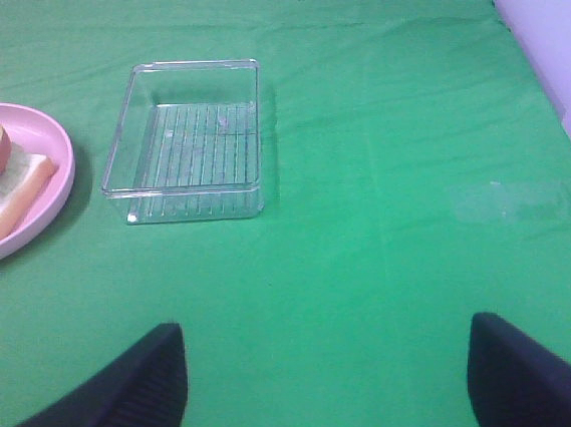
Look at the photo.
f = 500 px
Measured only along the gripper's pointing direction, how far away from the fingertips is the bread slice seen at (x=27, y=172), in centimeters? 35.4cm.
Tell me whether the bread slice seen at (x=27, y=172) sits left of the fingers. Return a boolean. True
